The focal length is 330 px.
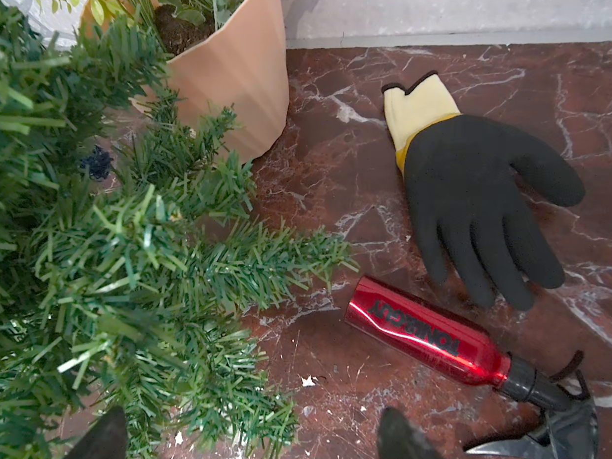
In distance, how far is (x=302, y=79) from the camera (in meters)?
0.465

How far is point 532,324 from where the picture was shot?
0.321m

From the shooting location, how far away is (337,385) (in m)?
0.322

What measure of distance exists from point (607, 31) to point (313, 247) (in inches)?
16.87

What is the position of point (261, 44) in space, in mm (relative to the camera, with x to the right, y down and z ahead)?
(-42, -157, 302)

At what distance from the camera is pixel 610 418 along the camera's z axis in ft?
0.956

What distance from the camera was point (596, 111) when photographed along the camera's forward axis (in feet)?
1.247

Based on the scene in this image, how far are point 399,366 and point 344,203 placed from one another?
0.532 ft

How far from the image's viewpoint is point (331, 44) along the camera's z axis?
0.480 meters

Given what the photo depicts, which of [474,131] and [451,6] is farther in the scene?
[451,6]

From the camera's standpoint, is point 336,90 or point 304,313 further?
point 336,90

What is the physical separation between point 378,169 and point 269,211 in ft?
0.430

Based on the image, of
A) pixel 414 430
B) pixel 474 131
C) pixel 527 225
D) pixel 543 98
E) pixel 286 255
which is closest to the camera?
pixel 414 430

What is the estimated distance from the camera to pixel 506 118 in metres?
0.393

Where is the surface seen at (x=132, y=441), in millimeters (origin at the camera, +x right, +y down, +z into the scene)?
(-74, 84, 130)

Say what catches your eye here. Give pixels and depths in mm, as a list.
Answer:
- spray bottle [427,332]: 286 mm
- glove [479,202]: 332 mm

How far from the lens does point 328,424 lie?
31.1 cm

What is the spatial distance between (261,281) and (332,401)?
0.182 m
